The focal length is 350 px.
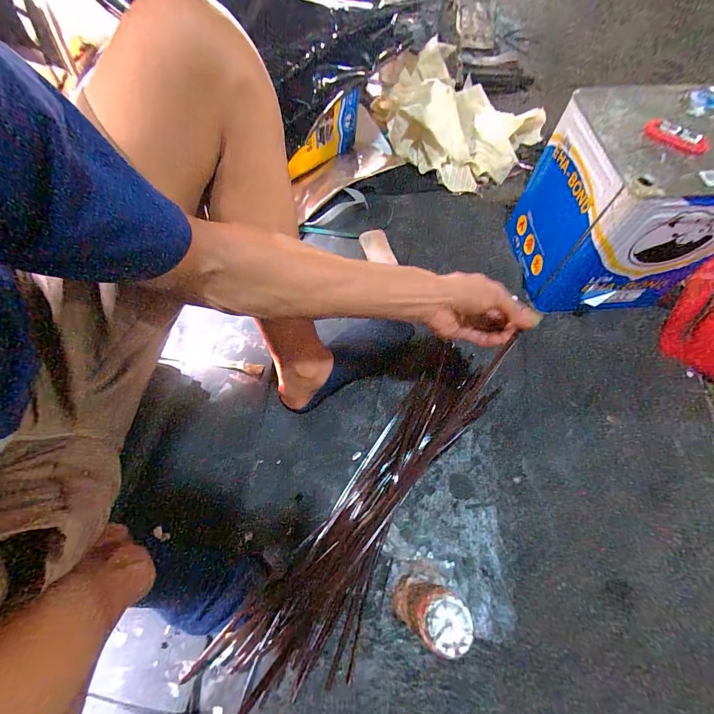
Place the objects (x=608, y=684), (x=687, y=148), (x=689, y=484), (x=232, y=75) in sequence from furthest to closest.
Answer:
(x=689, y=484) → (x=687, y=148) → (x=608, y=684) → (x=232, y=75)

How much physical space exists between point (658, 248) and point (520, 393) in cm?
28.8

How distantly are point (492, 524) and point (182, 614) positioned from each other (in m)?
0.44

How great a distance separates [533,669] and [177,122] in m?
0.76

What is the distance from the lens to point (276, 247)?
1.054 feet

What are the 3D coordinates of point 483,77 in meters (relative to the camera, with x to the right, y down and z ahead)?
(0.347, -0.768, 0.959)

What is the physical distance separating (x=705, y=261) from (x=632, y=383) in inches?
8.36

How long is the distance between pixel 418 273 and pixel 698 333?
54.5cm

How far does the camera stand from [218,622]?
0.46m

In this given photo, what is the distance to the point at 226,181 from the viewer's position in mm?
416

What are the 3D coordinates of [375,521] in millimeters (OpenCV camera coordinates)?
(28, 245, 521)

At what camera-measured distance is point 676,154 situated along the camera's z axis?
464mm

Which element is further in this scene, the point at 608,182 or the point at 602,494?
the point at 602,494

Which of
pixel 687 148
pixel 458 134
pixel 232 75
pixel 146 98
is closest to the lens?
pixel 232 75

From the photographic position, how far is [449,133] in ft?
2.47

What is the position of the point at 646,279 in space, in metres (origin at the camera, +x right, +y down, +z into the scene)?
(0.480, -0.129, 0.578)

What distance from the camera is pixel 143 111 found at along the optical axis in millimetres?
366

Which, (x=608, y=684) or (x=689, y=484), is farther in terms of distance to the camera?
(x=689, y=484)

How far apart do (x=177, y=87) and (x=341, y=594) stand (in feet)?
2.02

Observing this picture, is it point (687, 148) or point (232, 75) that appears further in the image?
point (687, 148)

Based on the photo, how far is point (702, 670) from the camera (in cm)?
43.3

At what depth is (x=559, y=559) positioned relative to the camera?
0.48 meters

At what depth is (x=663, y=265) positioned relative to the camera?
54.7cm
